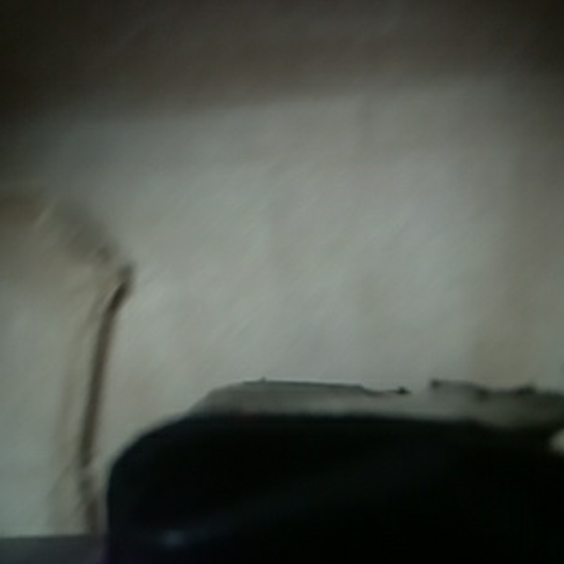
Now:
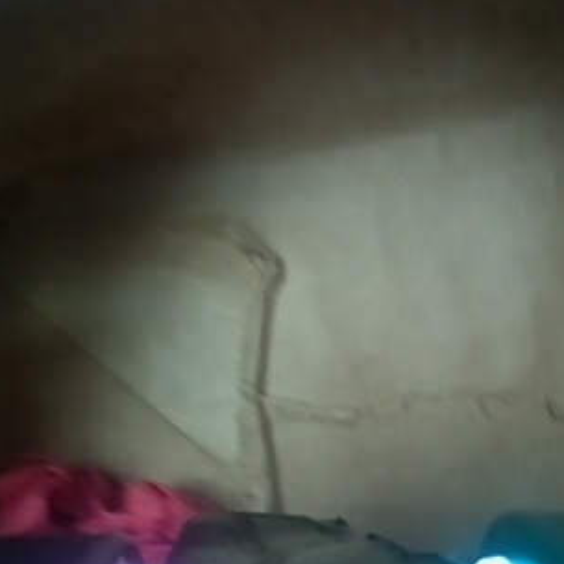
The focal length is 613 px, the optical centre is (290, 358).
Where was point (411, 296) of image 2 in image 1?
[312, 326]
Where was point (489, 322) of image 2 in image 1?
[417, 366]
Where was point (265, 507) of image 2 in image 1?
out of view
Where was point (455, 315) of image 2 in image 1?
[372, 354]
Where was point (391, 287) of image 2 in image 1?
[284, 312]
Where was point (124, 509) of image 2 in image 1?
out of view
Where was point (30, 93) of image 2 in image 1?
out of view
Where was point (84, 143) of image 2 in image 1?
out of view
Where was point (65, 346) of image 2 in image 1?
out of view
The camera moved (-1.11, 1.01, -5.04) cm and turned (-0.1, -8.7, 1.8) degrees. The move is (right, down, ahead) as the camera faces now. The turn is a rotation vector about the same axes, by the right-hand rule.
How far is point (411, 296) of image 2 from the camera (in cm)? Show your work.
Match in image 1: (312, 326)
Lens distortion: small
Corrected for the turn = (312, 326) rotated by (0.1, 8.7, -1.8) degrees = (405, 322)
Disparity in y = 322 - 296 = 26 px
Pixels from centre = 322 - 358 = -36 px
Depth = (focal length * move down - pixels from centre * move ahead) / disparity = (613 * 1.01 - (-36) * (-5.04)) / 26 = (619.13 - 181.44) / 26 = 437.69 / 26 = 16.8 cm
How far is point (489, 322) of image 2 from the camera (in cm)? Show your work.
Match in image 1: (417, 366)
Lens distortion: small
Corrected for the turn = (417, 366) rotated by (0.1, 8.7, -1.8) degrees = (518, 360)
Disparity in y = 360 - 322 = 38 px
Pixels from centre = 360 - 358 = 2 px
Depth = (focal length * move down - pixels from centre * move ahead) / disparity = (613 * 1.01 - 2 * (-5.04)) / 38 = (619.13 - (-10.08)) / 38 = 629.21 / 38 = 16.6 cm
